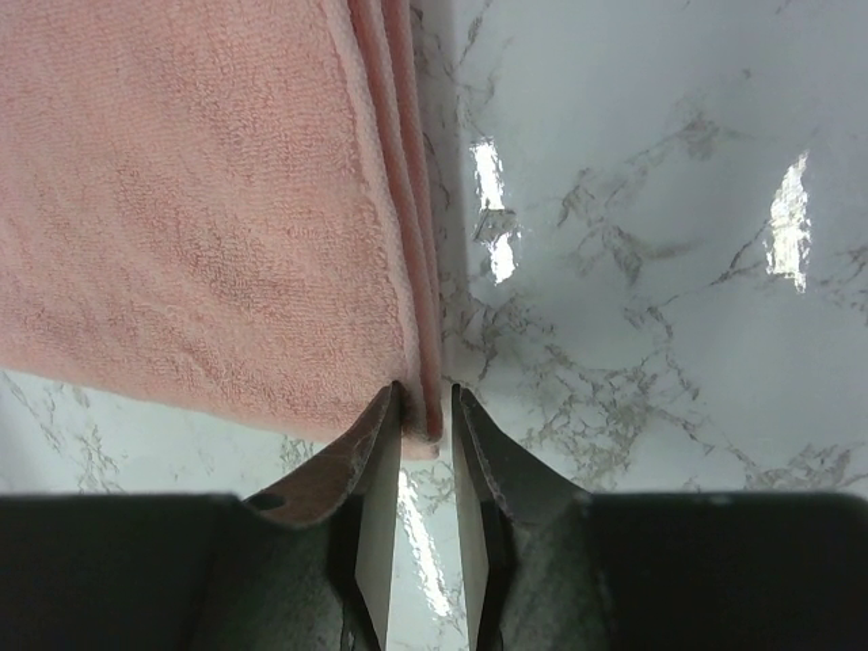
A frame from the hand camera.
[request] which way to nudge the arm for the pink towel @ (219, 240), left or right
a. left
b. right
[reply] a
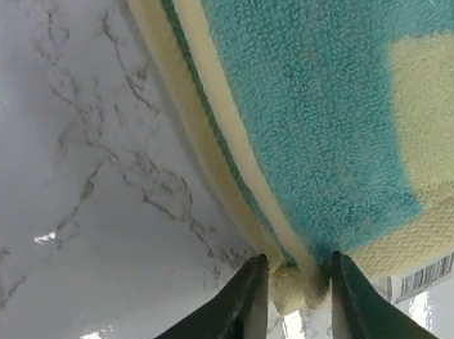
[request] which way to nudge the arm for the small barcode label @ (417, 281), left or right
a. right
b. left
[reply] a
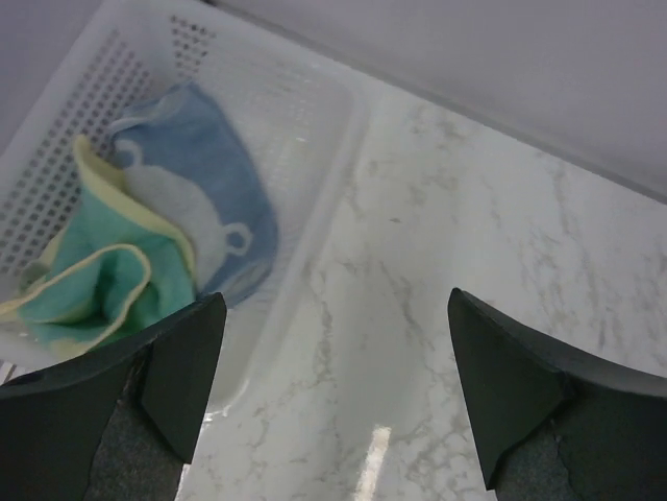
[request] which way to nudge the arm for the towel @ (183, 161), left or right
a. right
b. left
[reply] b
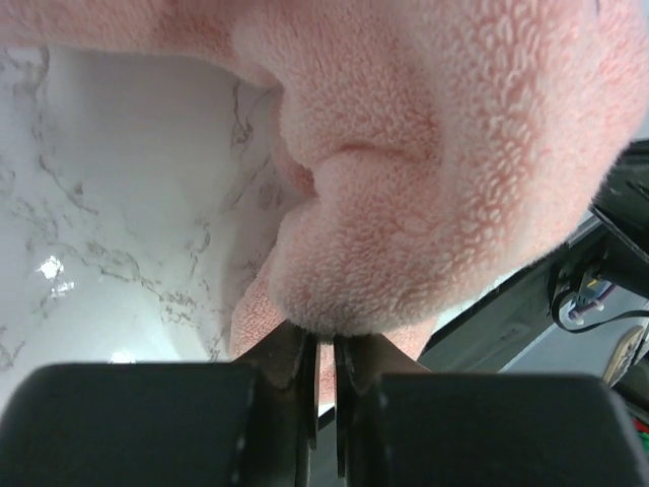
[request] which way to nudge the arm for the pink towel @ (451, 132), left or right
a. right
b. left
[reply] a
